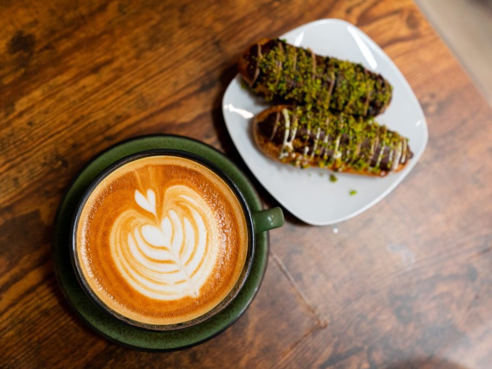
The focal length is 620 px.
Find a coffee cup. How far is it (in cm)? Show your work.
Location: (165, 238)
Edges: (72, 258), (282, 215)
Span in pixels = √((282 − 72)² + (258 − 215)²) = 214 px
Physical span ≈ 13.4 cm
Depth = focal length × physical span ÷ span in pixels = 620 × 13.4 ÷ 214 = 38.8 cm
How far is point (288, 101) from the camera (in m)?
0.472
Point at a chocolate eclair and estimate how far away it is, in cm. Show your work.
Location: (329, 141)
Edges: (253, 127), (412, 156)
Span in pixels = √((412 − 253)² + (156 − 127)²) = 162 px
Physical span ≈ 11.9 cm
Depth = focal length × physical span ÷ span in pixels = 620 × 11.9 ÷ 162 = 45.5 cm
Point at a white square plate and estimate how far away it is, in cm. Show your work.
Location: (315, 182)
Edges: (292, 213), (369, 39)
Span in pixels = √((369 − 292)² + (213 − 39)²) = 190 px
Physical span ≈ 14.6 cm
Depth = focal length × physical span ÷ span in pixels = 620 × 14.6 ÷ 190 = 47.6 cm
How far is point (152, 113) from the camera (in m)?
0.465
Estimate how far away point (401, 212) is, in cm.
49.3
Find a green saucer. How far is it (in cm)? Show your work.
Location: (115, 324)
Edges: (133, 139), (166, 349)
Span in pixels = √((166 − 133)² + (349 − 139)²) = 213 px
Physical span ≈ 14.2 cm
Depth = focal length × physical span ÷ span in pixels = 620 × 14.2 ÷ 213 = 41.3 cm
